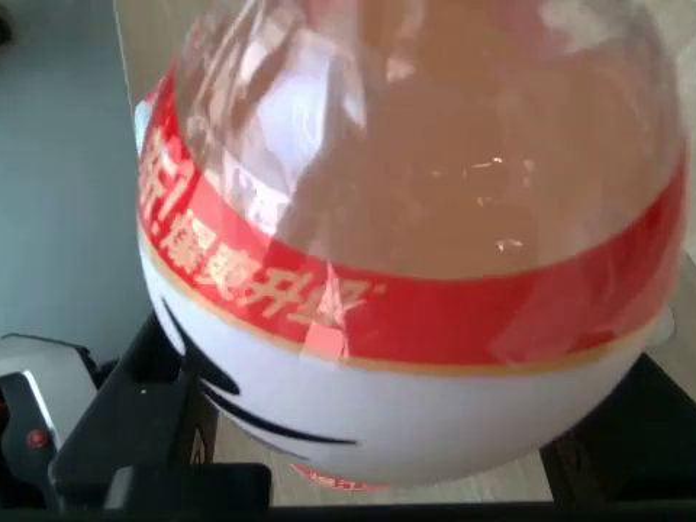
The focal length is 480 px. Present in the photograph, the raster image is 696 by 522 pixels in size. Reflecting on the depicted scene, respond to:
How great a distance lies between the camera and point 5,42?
4.747ft

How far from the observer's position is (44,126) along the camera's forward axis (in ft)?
4.326

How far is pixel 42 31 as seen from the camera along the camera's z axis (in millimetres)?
1484

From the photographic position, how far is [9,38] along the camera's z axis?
4.774ft

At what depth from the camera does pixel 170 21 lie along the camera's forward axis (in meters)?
0.565

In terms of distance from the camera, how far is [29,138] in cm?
129.5

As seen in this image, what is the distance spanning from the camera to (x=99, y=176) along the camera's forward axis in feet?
4.165

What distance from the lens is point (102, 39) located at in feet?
4.906
